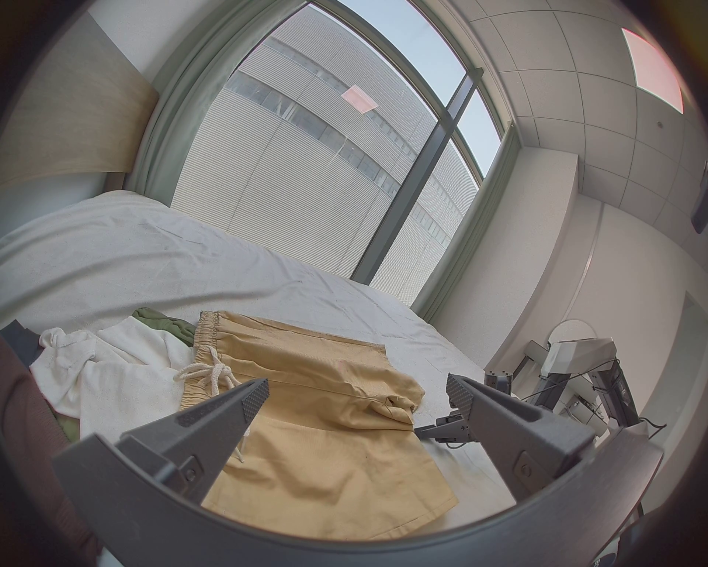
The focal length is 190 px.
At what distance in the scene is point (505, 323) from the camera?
4.965ft

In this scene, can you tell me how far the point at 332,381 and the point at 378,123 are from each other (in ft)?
5.088

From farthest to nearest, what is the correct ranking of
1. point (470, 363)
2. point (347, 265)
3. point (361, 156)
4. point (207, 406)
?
1. point (347, 265)
2. point (361, 156)
3. point (470, 363)
4. point (207, 406)

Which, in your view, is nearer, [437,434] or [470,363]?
[437,434]

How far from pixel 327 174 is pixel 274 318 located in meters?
1.052

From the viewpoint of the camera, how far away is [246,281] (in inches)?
19.97

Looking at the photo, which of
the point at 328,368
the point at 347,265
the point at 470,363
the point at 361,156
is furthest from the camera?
the point at 347,265

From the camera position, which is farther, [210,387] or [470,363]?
[470,363]

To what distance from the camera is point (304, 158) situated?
101.4 cm

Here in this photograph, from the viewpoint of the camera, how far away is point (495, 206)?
1787 mm

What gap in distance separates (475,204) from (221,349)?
2.203m

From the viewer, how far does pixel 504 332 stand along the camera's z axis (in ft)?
4.908

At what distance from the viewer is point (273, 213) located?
1070mm

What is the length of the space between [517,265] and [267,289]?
7.114ft

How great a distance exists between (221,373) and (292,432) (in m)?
0.108

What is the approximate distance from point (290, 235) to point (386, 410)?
1148mm

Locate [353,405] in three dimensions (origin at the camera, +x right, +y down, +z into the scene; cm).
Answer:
(-0.1, 18.3, 25.8)

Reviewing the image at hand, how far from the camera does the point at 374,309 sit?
0.954 metres

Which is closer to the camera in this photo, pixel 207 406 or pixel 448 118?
pixel 207 406

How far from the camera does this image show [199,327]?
0.224 meters

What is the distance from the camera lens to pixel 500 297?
160.5 centimetres

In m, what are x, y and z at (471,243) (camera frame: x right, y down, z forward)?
(1.246, -0.434, 1.801)

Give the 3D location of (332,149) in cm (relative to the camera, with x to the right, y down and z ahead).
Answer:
(-13.3, -86.2, 106.4)
